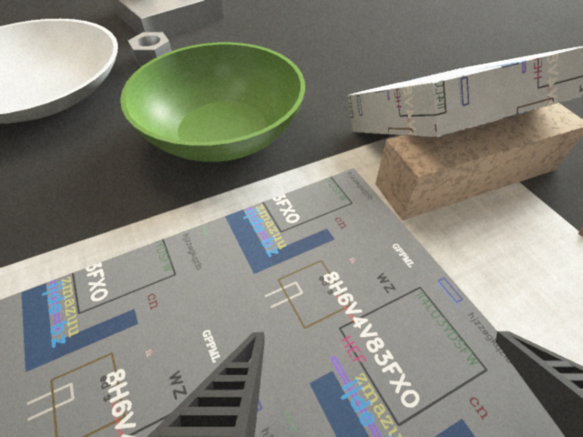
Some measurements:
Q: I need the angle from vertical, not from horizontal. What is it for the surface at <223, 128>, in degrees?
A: 90
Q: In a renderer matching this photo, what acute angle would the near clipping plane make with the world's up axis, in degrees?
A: 51
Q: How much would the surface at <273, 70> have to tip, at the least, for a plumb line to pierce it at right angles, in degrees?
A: 65
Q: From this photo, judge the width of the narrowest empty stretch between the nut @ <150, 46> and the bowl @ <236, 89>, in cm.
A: 5.6
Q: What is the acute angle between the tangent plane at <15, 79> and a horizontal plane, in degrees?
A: 0
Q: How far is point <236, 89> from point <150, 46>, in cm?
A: 9.8
